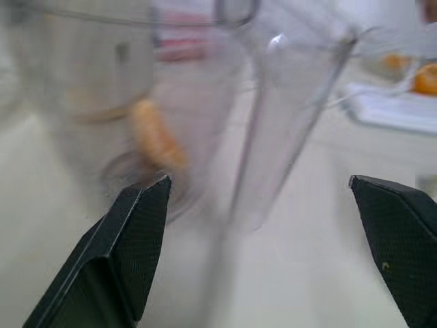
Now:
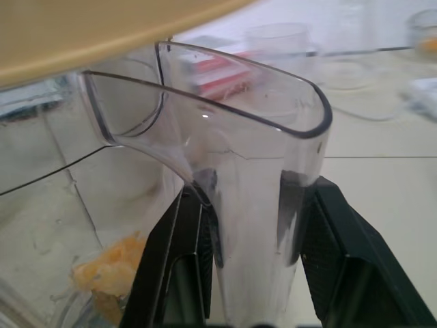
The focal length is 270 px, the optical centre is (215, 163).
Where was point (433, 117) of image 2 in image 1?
[354, 117]
